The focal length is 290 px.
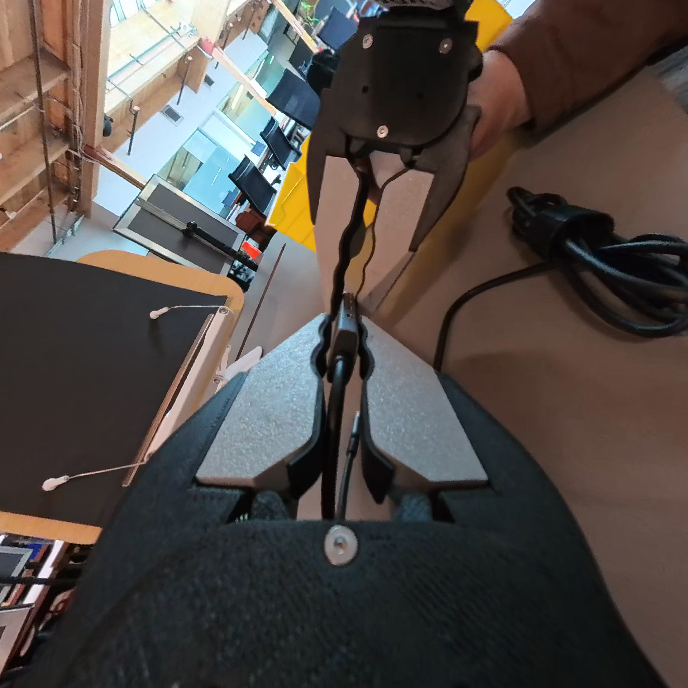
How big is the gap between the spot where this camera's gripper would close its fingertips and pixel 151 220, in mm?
963

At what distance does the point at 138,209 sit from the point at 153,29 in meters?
6.807

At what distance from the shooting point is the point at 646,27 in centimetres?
16.9

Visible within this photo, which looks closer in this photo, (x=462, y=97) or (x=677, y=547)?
(x=677, y=547)

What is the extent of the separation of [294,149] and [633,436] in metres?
4.534

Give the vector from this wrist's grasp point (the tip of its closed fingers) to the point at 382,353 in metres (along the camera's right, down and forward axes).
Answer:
(0.014, 0.018, -0.049)

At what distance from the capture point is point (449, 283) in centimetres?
22.3

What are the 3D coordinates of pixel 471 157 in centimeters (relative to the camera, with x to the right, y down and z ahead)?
(8.8, -12.9, 20.0)

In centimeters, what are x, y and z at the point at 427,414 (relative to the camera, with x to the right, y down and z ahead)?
(2.3, 2.0, 8.0)

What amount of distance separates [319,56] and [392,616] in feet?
7.694

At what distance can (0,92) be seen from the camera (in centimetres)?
325.7

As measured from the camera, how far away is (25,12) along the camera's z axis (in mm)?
3163

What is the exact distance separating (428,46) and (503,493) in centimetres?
19.2

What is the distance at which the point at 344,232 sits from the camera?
0.179 metres

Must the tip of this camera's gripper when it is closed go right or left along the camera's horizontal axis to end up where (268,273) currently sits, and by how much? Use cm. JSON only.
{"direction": "left", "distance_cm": 18.7}

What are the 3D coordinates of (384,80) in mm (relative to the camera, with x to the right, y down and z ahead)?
(21, -136, 149)

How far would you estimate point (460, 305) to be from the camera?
19.7 centimetres

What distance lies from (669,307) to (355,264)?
0.280 m

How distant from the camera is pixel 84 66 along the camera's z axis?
375.9 cm

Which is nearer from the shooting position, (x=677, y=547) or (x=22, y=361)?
(x=677, y=547)

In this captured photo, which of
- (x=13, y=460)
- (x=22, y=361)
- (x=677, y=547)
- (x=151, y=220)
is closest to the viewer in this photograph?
(x=677, y=547)

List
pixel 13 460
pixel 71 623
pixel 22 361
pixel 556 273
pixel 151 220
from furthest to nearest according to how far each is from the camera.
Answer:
pixel 151 220
pixel 22 361
pixel 13 460
pixel 556 273
pixel 71 623

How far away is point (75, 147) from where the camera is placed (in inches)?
185.07

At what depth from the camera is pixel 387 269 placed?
0.175 metres

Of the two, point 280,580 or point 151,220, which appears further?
point 151,220

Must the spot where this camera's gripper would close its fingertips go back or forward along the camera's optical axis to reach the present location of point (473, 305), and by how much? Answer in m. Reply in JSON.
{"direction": "forward", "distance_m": 0.043}

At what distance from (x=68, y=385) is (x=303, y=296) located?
0.299 meters
